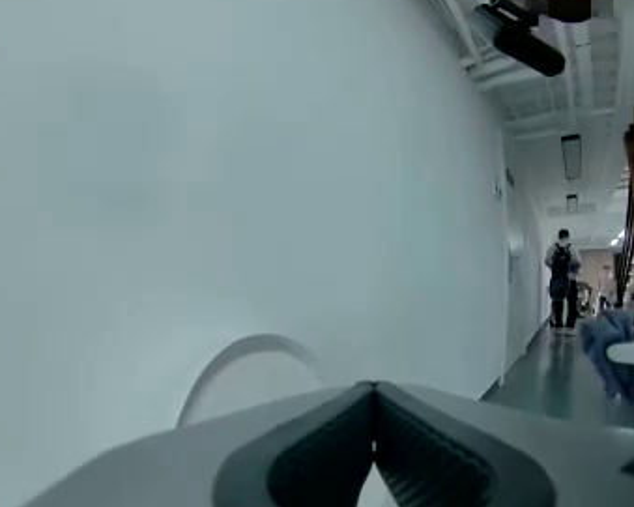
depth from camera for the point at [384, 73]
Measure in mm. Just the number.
841

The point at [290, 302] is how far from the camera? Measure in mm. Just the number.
573

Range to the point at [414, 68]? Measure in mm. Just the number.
993

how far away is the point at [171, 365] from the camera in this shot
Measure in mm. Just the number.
409

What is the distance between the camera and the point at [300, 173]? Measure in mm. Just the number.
603

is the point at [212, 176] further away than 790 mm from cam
No

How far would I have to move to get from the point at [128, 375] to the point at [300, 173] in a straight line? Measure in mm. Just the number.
482

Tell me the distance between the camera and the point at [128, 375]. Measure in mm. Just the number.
365

